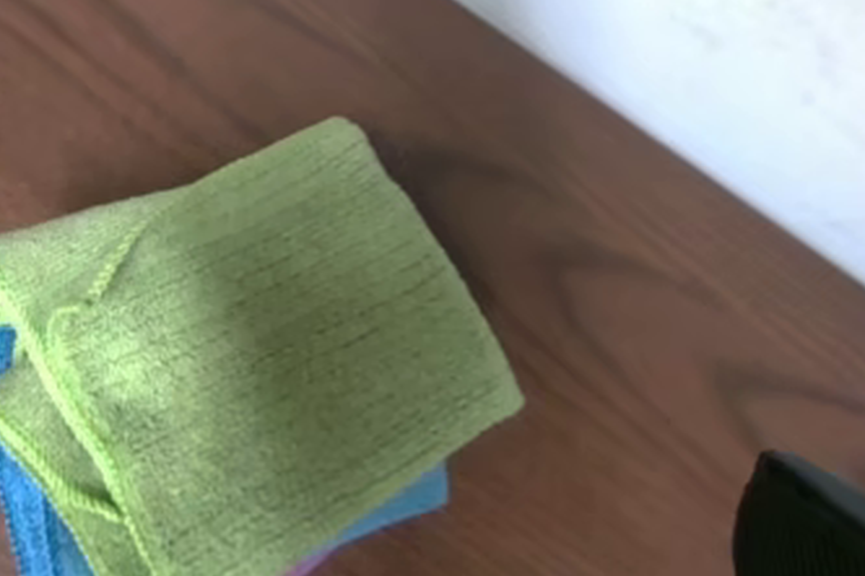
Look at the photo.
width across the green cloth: 15 cm
